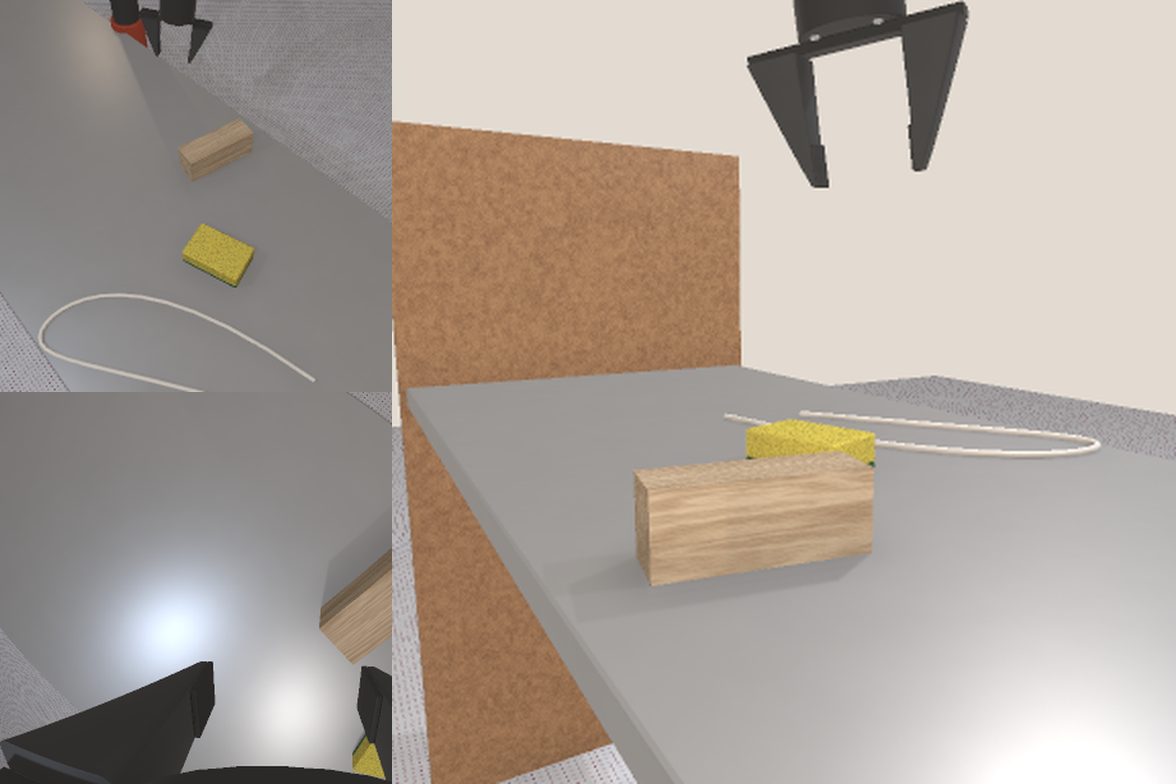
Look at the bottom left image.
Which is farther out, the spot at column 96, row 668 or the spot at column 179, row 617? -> The spot at column 96, row 668
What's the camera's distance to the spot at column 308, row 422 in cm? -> ~27.8 centimeters
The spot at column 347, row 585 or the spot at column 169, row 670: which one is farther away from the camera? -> The spot at column 169, row 670
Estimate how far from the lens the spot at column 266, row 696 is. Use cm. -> ~37.9 centimeters
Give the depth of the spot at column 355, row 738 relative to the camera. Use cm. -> ~35.0 centimeters
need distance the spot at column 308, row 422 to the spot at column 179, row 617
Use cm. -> ~26.3 centimeters
